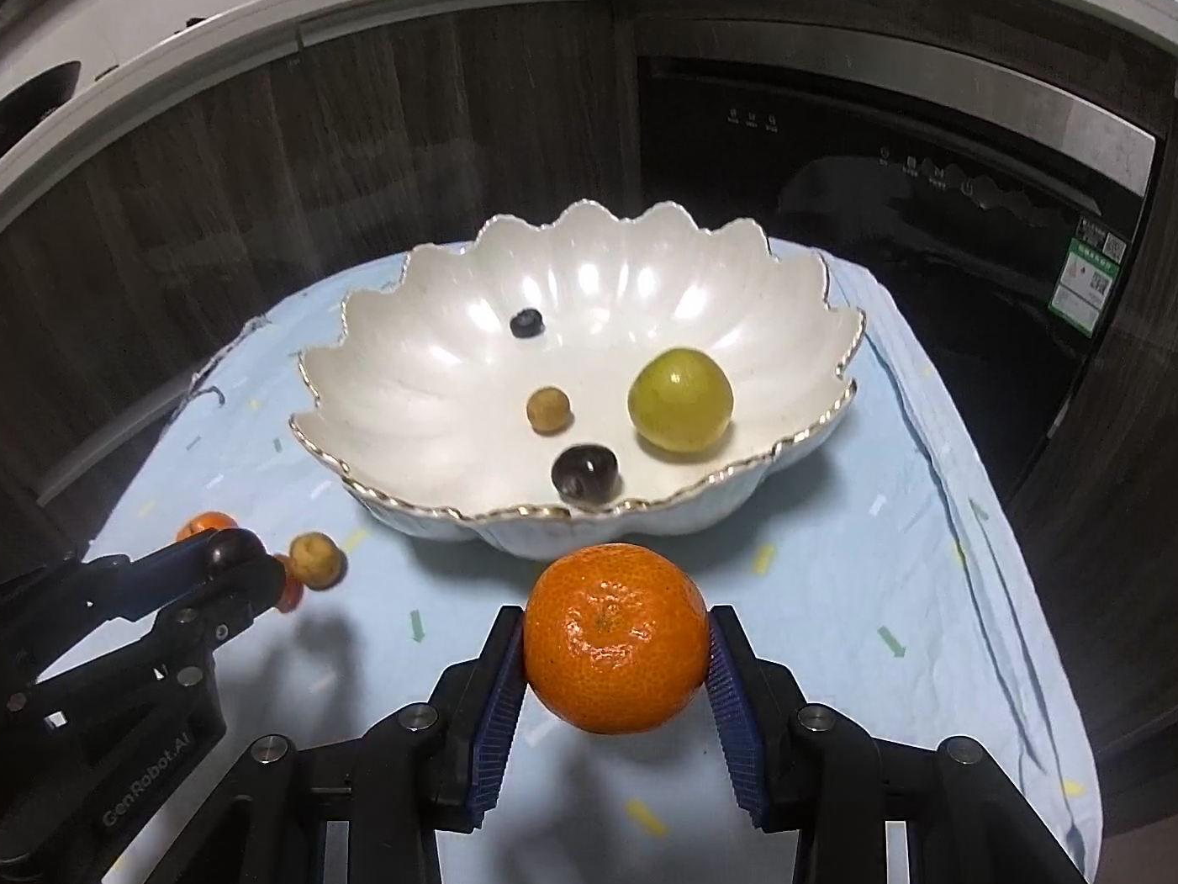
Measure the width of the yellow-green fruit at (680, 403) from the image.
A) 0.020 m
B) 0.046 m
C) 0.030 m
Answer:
B
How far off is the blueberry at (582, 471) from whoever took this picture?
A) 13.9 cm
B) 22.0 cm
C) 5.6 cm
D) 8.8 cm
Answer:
B
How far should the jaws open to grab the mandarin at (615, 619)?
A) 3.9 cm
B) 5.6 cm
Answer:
A
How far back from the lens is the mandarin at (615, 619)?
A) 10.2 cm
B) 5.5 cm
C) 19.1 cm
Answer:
A
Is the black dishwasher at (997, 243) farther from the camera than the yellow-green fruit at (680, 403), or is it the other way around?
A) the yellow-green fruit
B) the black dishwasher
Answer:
B
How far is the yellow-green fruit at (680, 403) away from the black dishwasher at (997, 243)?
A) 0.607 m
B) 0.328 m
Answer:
B
